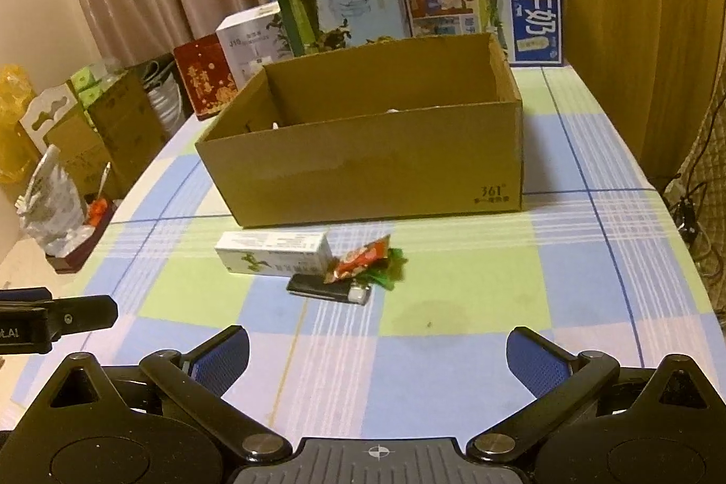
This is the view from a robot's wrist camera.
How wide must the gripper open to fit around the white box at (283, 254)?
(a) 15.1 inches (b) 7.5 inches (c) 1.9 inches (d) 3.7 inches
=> (c)
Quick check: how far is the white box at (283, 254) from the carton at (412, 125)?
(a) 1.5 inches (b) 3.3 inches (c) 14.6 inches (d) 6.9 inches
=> (d)
